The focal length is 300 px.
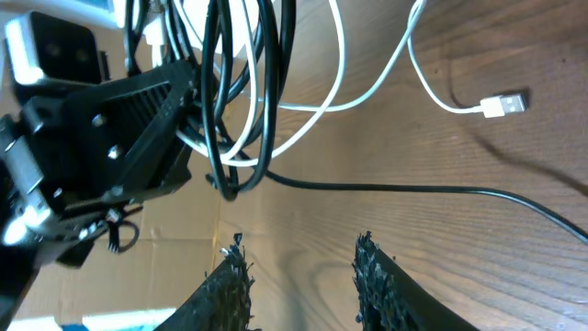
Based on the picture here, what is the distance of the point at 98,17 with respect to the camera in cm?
77.9

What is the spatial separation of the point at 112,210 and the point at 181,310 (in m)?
0.15

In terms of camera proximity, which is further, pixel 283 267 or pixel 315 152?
pixel 283 267

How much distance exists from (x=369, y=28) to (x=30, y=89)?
0.33 m

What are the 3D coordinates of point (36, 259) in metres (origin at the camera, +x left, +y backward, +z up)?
(0.184, -0.213, -0.069)

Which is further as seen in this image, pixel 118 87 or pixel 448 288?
pixel 448 288

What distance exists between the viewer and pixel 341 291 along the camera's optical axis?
349 mm

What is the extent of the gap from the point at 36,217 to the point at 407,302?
0.574ft

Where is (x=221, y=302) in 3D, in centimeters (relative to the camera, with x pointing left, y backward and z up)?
(1.7, -7.2, -3.4)

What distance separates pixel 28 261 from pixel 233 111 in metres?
0.73

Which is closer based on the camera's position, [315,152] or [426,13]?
[426,13]

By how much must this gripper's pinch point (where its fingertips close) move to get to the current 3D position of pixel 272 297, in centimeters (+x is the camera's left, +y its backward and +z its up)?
(3.3, -42.2, -19.6)

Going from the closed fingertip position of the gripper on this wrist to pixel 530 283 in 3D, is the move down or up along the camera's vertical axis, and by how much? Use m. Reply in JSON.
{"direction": "down", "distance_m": 0.038}

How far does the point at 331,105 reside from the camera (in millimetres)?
409

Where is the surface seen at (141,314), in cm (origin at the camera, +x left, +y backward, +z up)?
(42.4, -83.3, -42.5)

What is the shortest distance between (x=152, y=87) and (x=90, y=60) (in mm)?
80

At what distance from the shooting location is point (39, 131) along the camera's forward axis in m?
0.15

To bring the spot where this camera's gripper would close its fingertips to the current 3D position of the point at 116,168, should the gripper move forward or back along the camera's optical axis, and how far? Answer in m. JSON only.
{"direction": "forward", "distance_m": 0.067}

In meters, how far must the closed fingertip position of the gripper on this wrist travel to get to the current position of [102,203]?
0.14

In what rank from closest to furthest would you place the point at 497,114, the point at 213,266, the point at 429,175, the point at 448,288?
the point at 497,114
the point at 448,288
the point at 429,175
the point at 213,266

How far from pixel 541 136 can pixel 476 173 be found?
0.153 feet

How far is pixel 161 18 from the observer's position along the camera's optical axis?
0.519ft

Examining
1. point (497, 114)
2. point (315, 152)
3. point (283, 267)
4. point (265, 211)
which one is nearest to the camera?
point (497, 114)

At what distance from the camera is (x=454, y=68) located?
0.24m

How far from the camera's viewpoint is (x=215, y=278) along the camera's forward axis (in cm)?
7.7

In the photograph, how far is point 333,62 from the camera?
0.42m

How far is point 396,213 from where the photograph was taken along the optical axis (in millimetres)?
285
